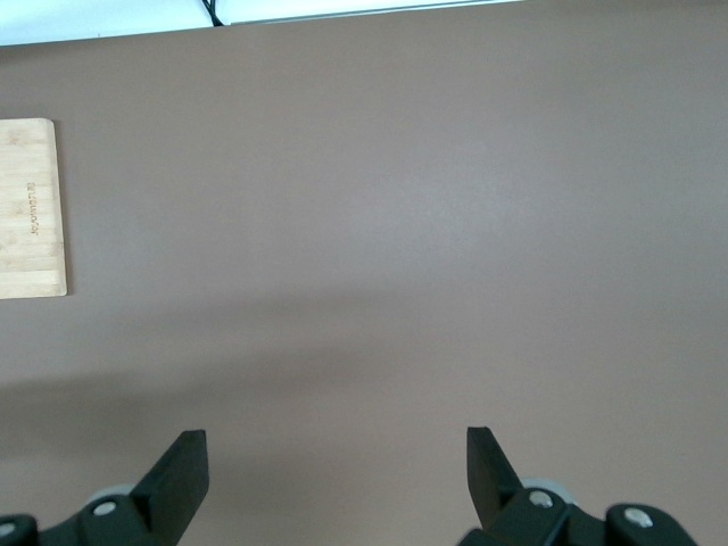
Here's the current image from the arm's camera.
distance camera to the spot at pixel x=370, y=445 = 607 millimetres
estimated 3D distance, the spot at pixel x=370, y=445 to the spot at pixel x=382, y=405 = 59 millimetres
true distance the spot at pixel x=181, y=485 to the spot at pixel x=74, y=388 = 609 millimetres
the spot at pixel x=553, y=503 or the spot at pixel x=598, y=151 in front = The spot at pixel x=553, y=503
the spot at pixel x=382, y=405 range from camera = 604 millimetres
